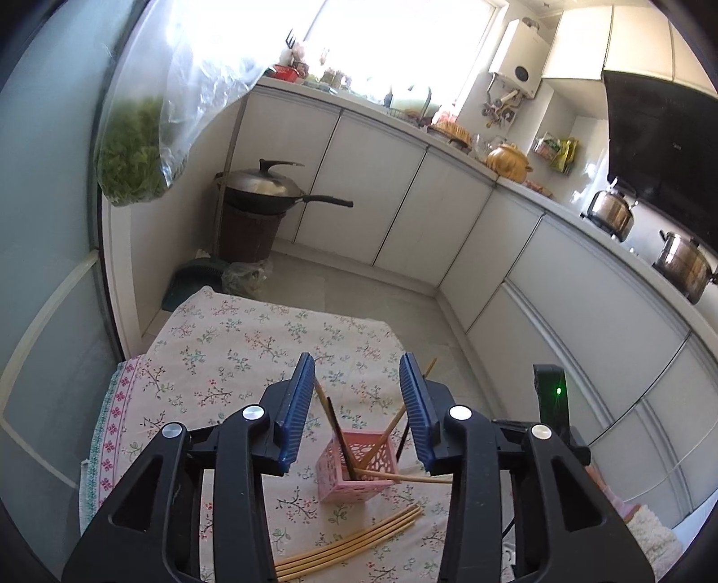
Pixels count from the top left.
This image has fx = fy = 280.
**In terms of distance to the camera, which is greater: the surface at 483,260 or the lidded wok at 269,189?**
The surface at 483,260 is the farther one.

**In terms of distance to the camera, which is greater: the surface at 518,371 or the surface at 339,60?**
The surface at 339,60 is the farther one.

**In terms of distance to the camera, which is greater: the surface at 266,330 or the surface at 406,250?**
The surface at 406,250 is the farther one.

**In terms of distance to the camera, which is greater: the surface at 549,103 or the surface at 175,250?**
The surface at 549,103 is the farther one.

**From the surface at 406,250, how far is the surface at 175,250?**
1027 mm or so.

